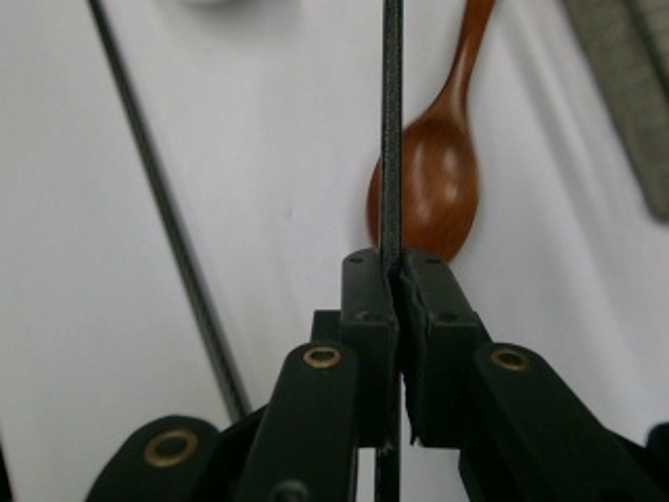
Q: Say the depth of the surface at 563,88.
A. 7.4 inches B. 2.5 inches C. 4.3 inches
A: A.
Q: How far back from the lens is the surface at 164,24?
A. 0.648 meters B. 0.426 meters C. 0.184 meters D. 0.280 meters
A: C.
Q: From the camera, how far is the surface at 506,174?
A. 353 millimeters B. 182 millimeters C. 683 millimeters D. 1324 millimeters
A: B.
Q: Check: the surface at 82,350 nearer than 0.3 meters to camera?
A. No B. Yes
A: B.
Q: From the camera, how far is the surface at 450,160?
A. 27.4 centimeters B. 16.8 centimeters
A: B.
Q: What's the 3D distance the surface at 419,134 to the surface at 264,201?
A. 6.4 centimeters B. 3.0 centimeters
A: A.
